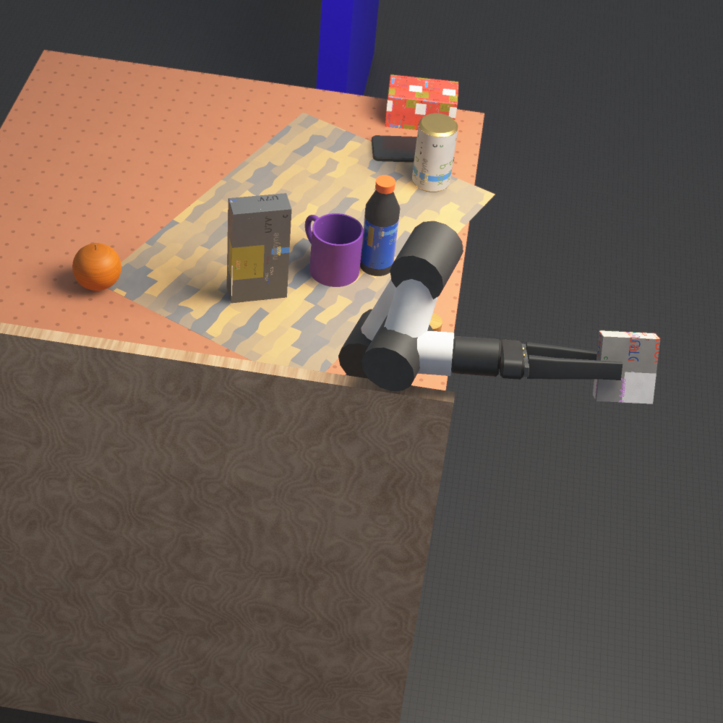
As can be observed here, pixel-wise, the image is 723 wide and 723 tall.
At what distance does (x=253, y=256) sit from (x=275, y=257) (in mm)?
35

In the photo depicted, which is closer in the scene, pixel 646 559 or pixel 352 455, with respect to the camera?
pixel 352 455

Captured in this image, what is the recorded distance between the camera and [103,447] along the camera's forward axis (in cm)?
208.3

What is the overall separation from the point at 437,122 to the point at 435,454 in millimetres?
696

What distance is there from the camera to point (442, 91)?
2.626 meters

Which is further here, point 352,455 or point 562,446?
point 562,446

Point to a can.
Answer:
[434, 152]

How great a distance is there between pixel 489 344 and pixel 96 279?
2.189ft

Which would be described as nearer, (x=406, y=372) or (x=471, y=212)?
(x=406, y=372)

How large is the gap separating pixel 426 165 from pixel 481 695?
3.184 ft

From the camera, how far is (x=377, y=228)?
2.280 metres

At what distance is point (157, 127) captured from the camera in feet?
8.503

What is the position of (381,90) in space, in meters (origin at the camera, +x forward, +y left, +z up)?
(4.082, -0.055, 0.753)

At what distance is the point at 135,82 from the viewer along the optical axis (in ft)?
8.818

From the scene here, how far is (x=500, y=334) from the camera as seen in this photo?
133.73 inches

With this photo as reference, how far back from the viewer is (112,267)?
223.7cm

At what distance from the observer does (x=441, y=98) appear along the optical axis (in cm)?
260.9

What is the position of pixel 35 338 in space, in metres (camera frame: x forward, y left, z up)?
(1.953, 0.434, 0.031)
